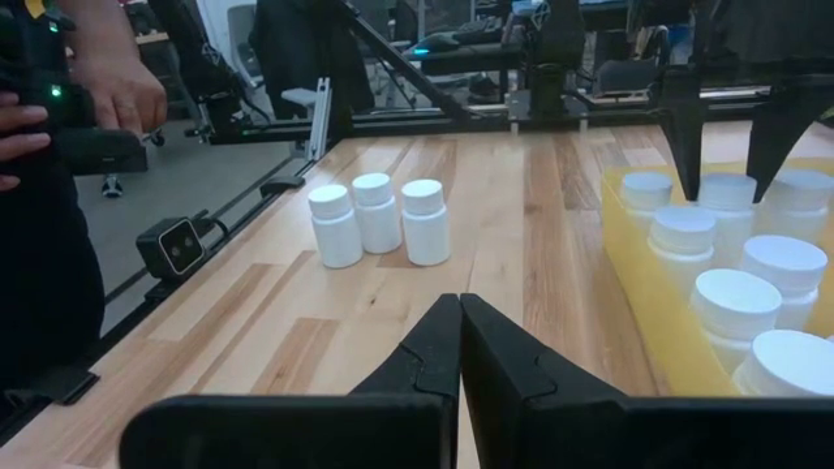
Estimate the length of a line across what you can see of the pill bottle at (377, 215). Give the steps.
Actual size ≈ 7.5 cm
Opposite edges: (368, 175), (386, 251)
Size in the image = √((386 − 368)² + (251 − 175)²) = 78 px
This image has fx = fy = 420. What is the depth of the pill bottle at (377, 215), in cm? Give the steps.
Distance = focal length × actual size ÷ size in the image = 420 × 7.5 ÷ 78 = 40.4 cm
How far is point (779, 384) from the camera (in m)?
0.17
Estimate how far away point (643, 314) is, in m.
0.28
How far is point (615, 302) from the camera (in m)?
0.32
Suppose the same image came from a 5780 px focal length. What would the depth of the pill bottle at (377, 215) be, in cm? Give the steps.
Distance = focal length × actual size ÷ size in the image = 5780 × 7.5 ÷ 78 = 555.8 cm
